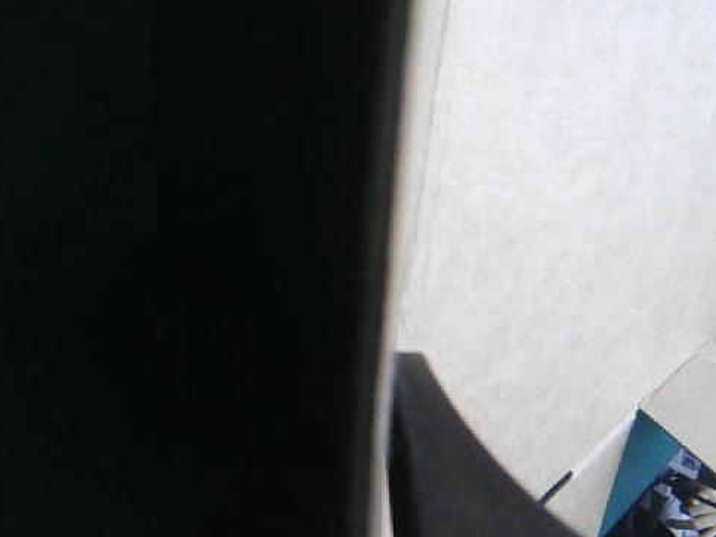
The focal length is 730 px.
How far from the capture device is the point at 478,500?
78mm

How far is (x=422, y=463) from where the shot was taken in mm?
85

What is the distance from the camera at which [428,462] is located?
0.281 ft

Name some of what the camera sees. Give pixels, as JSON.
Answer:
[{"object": "board", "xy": [592, 167]}]

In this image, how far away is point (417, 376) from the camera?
0.109 m

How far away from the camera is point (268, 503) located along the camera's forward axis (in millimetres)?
79

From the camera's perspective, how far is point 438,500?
3.06 inches

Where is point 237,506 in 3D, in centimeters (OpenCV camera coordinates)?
(-1.2, 2.4, 7.7)

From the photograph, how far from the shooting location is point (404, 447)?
9.1 cm

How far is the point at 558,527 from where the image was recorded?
7.2 centimetres
